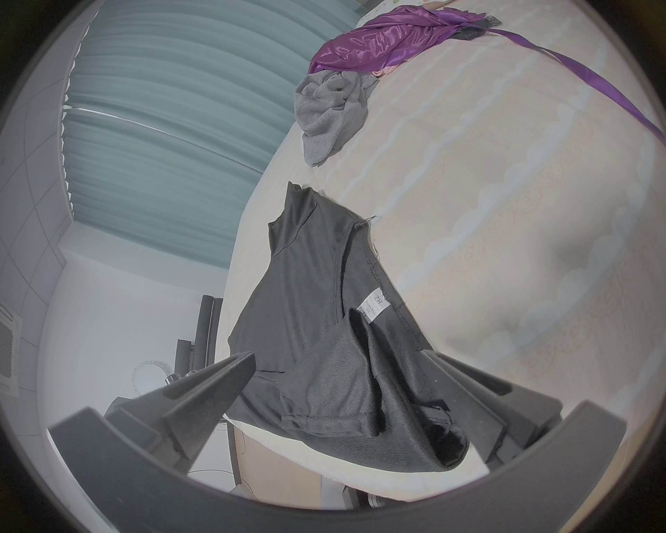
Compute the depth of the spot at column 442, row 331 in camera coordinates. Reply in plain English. The distance between the camera and the spot at column 442, row 331 comes out to 106 millimetres.
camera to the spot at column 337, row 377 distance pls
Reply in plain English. In camera coordinates, the spot at column 337, row 377 has a depth of 147 millimetres.
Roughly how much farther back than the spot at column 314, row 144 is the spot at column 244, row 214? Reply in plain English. Along the viewing axis, the spot at column 244, row 214 lies beyond the spot at column 314, row 144 by 1044 millimetres.
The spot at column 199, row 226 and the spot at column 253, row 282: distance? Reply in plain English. The actual distance between the spot at column 199, row 226 and the spot at column 253, row 282 is close to 2001 millimetres.
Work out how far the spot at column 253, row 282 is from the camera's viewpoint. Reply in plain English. The depth of the spot at column 253, row 282 is 485 millimetres.
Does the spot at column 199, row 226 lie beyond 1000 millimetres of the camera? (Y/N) Y
